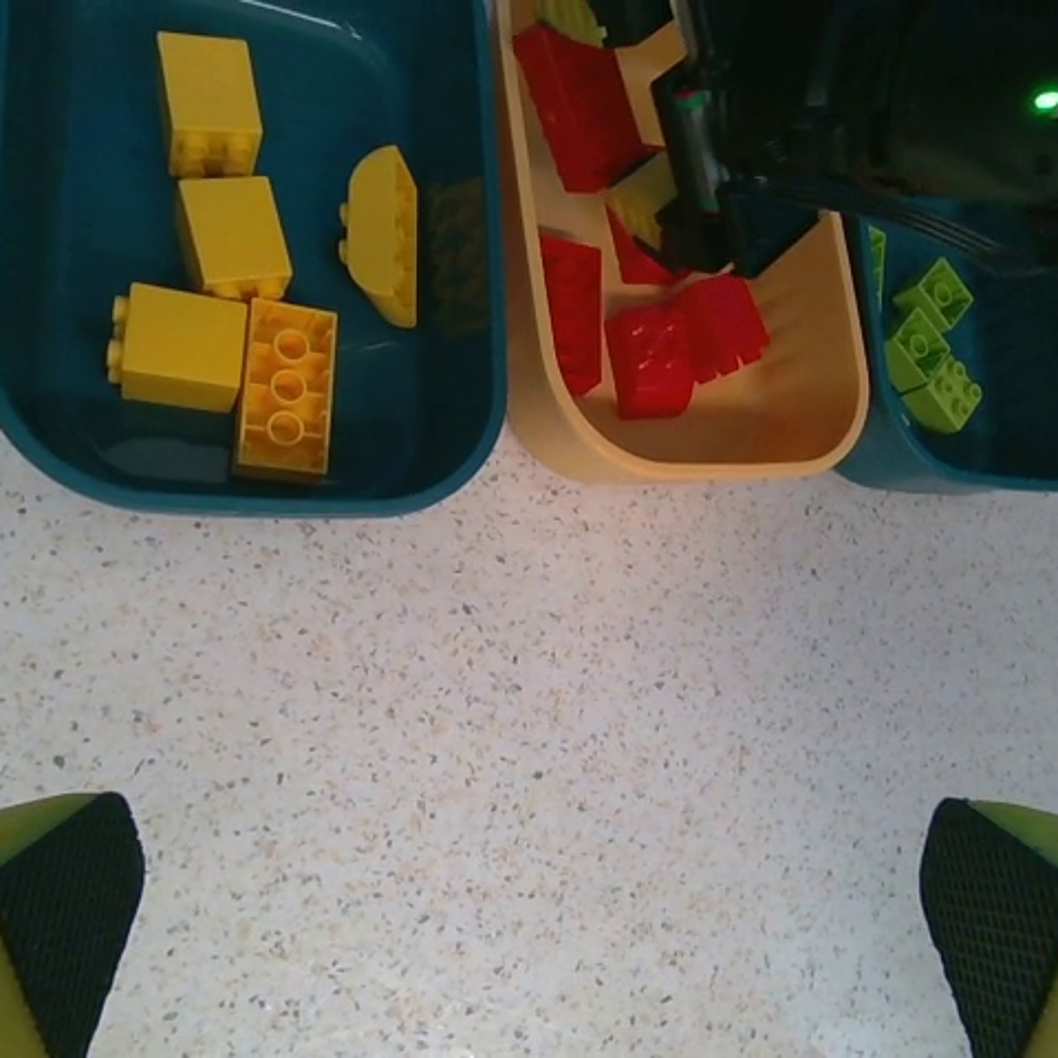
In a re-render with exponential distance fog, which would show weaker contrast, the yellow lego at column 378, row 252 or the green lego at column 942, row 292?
the green lego

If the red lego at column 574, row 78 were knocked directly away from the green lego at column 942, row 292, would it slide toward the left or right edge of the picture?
left

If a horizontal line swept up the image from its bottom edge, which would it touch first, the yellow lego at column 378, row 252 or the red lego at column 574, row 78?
the yellow lego

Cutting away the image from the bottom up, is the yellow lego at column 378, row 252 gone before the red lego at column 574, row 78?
yes

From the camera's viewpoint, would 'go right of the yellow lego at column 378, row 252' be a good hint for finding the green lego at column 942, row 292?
yes

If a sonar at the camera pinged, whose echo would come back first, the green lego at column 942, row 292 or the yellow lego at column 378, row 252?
the yellow lego

